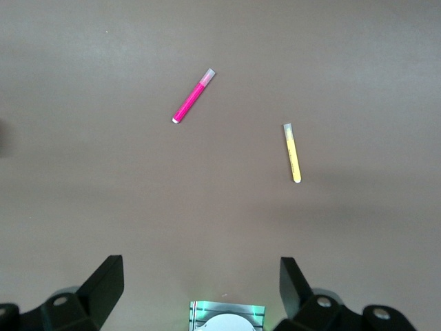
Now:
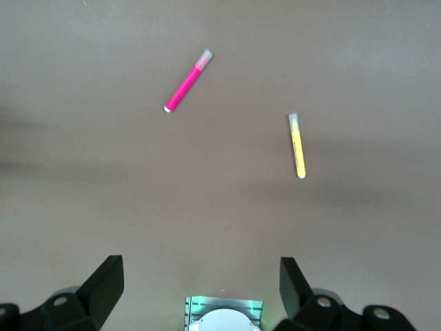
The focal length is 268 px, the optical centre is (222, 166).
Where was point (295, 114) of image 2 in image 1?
[289, 124]
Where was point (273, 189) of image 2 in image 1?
[271, 194]
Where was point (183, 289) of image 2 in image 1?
[187, 294]
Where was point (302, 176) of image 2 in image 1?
[298, 181]
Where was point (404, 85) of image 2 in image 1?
[386, 97]
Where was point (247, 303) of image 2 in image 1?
[250, 308]
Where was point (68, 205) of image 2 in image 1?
[82, 210]
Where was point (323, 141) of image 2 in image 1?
[316, 148]
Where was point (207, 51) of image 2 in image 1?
[210, 70]
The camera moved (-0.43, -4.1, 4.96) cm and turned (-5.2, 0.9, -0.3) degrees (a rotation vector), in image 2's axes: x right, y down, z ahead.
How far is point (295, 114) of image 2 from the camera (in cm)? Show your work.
Same point in image 1: (289, 124)
Lens distortion: small
Corrected for the turn = (289, 124) rotated by (5.2, -0.9, 0.3) degrees = (286, 99)
Parallax in y = 99 − 114 = -15 px
Pixels from centre = 99 − 166 = -67 px
Depth = (focal length × move down − pixels from centre × move ahead) ÷ parallax = (268 × (-4.1) − (-67) × 4.96) ÷ (-15) = (-1098.8 − (-332.32)) ÷ (-15) = -766.48 ÷ (-15) = 51.1 cm
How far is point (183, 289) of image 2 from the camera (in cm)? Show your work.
Same point in image 1: (187, 294)
Lens distortion: small
Corrected for the turn = (187, 294) rotated by (5.2, -0.9, 0.3) degrees = (184, 265)
Parallax in y = 265 − 289 = -24 px
Pixels from centre = 265 − 166 = 99 px
Depth = (focal length × move down − pixels from centre × move ahead) ÷ parallax = (268 × (-4.1) − 99 × 4.96) ÷ (-24) = (-1098.8 − 491.04) ÷ (-24) = -1589.84 ÷ (-24) = 66.2 cm
